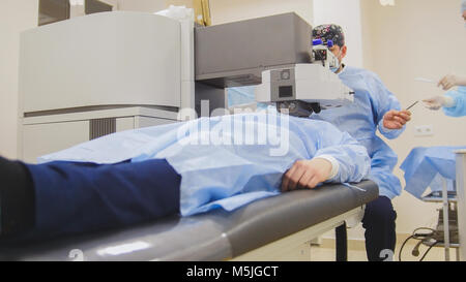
How far off is the surgical cap at pixel (329, 34) from whoever took this picture, in centimeters? Round it. Spell it out.
Two hundred ninety-three centimetres

Quick check: width of the surgeon wearing mask at pixel (365, 132), in centimeters? Round it. Spell it out.
Fifty-one centimetres

Please compare the metal stand at pixel (445, 221) and the surgical gown at pixel (229, 156) and say which is nearer to the camera.
The surgical gown

